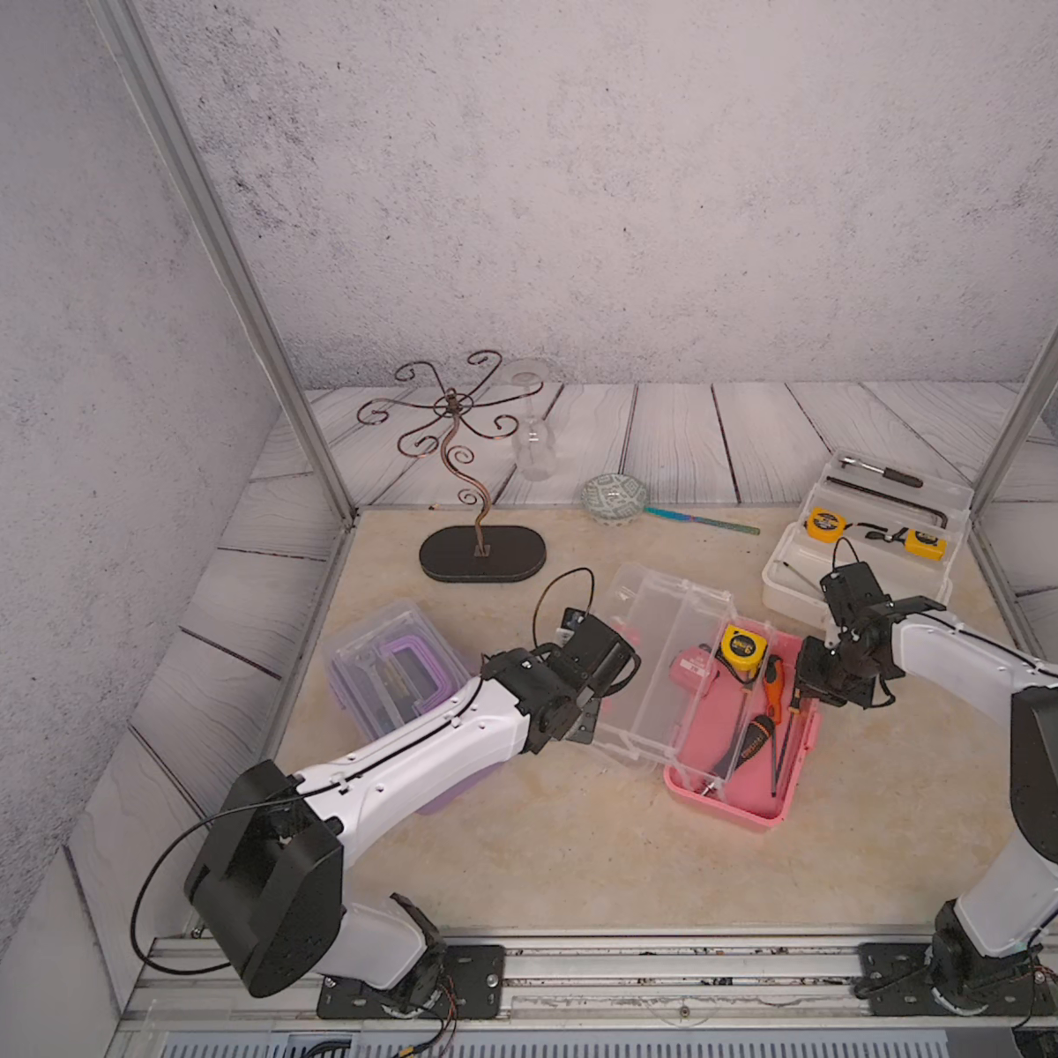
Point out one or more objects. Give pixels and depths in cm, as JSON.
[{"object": "long black hex key", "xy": [943, 517], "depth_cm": 106.2}, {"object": "yellow tape measure", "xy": [936, 551], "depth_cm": 103.9}, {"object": "brown metal jewelry stand", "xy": [482, 553], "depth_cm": 114.4}, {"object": "clear glass bottle", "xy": [535, 447], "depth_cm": 107.0}, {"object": "yellow tape measure", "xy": [827, 526], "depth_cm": 107.9}, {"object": "black silver ratchet tool", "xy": [845, 460], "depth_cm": 113.8}]
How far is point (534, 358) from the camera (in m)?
1.044
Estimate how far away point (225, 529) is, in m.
0.909
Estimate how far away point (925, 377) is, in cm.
107.5
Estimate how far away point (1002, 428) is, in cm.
113.5
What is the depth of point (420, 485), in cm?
123.3
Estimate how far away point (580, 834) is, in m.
0.860
